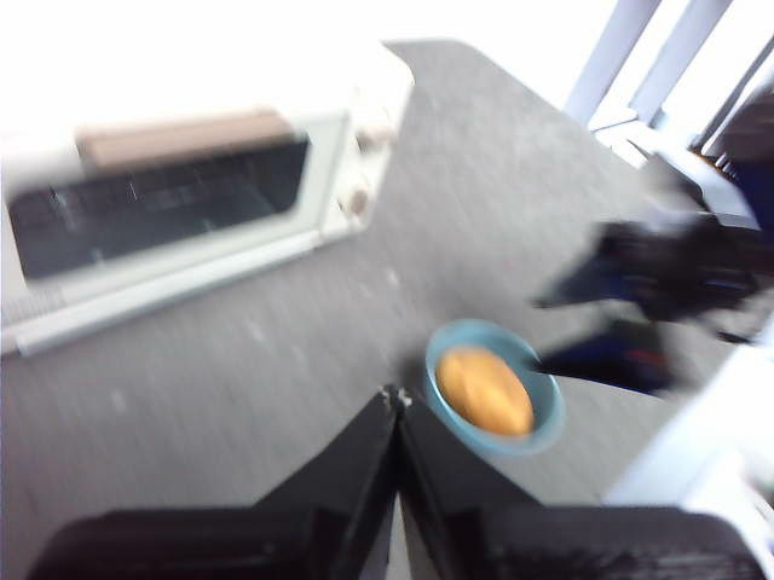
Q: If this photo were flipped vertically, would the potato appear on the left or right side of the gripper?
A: right
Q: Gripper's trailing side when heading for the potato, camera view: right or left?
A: left
